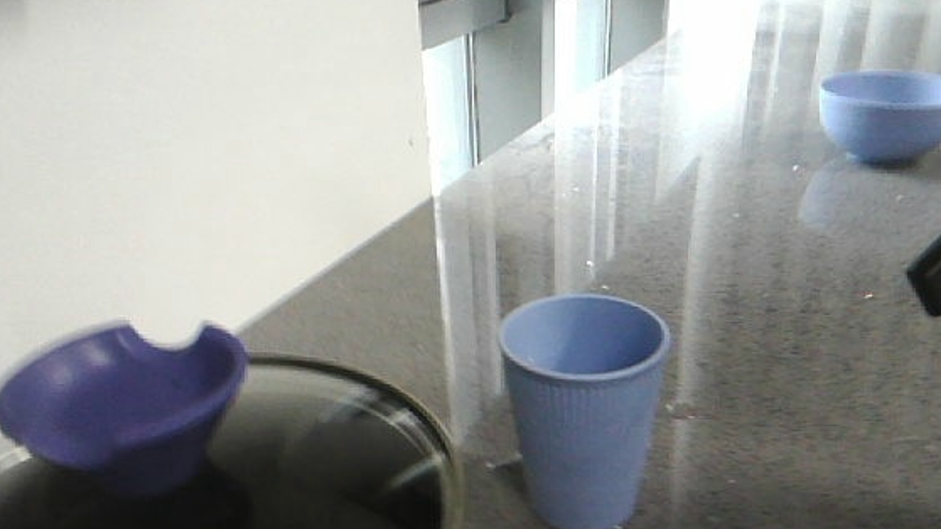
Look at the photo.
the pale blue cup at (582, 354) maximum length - 12.2 cm
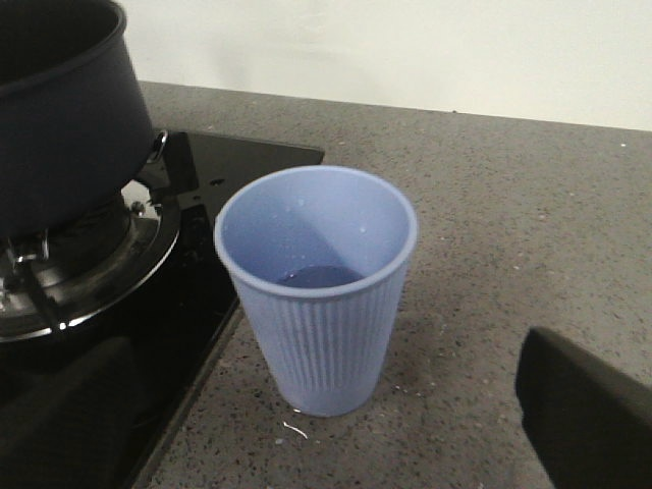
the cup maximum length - 11.0 cm
